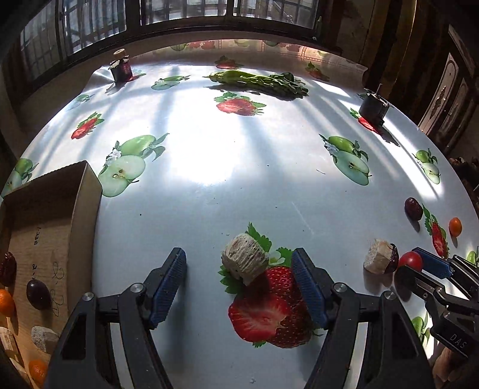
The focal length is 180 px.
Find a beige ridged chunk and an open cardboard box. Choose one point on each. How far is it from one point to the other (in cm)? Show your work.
Beige ridged chunk: at (244, 258), depth ≈ 9.7 cm
Open cardboard box: at (86, 191), depth ≈ 11.1 cm
Offset across the image ≈ 13.2 cm
Depth offset = 11.1 − 9.7 = 1.4 cm
Total distance = √(offset across the image² + depth offset²) = √(13.2² + 1.4²) = 13.3 cm
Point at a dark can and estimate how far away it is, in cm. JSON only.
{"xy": [372, 108], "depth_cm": 25.9}
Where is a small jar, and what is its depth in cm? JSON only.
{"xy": [121, 70], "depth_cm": 31.5}
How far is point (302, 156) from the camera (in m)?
0.19
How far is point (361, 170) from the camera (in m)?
0.19
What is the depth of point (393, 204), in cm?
16.1
